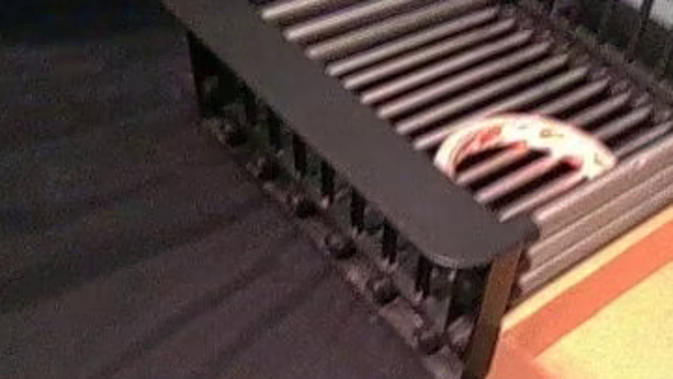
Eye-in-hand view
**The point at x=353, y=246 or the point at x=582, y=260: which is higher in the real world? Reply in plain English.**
Of the point at x=353, y=246 and the point at x=582, y=260, the point at x=582, y=260 is higher.

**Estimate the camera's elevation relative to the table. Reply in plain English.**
The lens's height over the table is 0.251m.

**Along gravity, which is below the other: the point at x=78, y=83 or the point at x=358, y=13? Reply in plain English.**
Of the point at x=78, y=83 and the point at x=358, y=13, the point at x=78, y=83 is lower.

